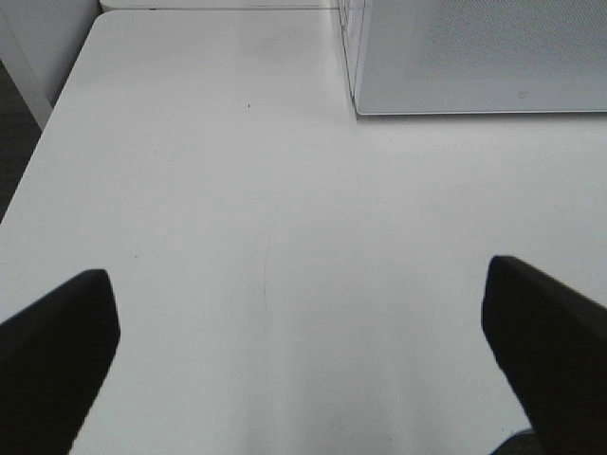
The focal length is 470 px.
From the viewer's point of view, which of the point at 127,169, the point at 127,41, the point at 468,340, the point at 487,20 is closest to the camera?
the point at 468,340

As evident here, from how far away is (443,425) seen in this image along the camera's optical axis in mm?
330

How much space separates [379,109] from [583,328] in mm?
450

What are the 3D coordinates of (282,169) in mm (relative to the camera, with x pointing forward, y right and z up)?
(486, -20, 39)

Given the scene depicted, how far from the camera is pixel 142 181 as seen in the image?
472 mm

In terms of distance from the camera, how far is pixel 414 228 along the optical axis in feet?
1.440

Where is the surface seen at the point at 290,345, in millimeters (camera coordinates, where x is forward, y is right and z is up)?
(364, -9, -108)

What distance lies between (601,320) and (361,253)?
1.095ft

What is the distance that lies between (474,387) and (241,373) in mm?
172

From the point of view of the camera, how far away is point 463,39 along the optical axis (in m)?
0.455

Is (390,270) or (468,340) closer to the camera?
(468,340)

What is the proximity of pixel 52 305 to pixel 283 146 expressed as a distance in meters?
0.423

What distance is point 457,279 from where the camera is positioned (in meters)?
0.405

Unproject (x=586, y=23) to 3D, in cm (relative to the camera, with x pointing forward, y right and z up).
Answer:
(44.8, 27.0, 17.4)

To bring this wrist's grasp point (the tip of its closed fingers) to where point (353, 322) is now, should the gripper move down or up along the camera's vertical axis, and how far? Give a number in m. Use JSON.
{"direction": "down", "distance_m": 0.062}

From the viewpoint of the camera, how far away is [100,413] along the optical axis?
0.330 meters

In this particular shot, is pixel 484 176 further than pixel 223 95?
No

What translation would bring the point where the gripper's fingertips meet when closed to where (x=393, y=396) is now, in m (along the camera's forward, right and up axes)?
(0.220, 0.066, -0.106)

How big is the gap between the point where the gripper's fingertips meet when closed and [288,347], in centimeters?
25.4

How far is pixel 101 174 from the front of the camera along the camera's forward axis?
0.477m

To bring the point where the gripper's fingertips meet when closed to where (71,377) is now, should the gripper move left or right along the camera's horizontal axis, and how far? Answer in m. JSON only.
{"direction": "left", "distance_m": 0.048}

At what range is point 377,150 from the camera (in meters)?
0.507

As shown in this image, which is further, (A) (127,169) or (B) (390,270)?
(A) (127,169)

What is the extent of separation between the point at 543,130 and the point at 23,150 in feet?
5.225

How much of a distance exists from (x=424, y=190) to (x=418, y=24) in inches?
6.18

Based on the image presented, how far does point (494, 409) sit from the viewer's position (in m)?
0.337

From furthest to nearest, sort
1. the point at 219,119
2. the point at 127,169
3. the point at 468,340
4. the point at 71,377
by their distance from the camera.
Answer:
the point at 219,119 → the point at 127,169 → the point at 468,340 → the point at 71,377
